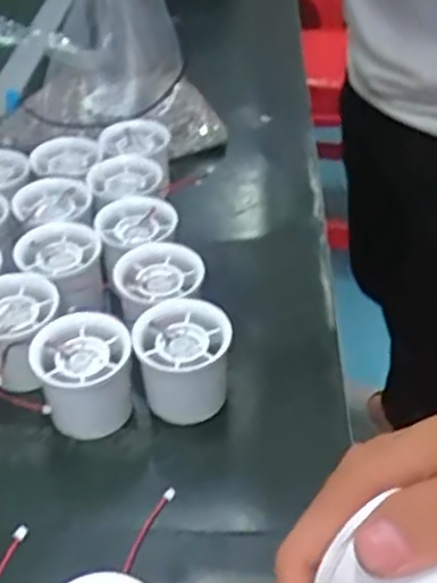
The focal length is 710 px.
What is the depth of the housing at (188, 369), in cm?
42.8
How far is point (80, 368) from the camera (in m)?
0.396
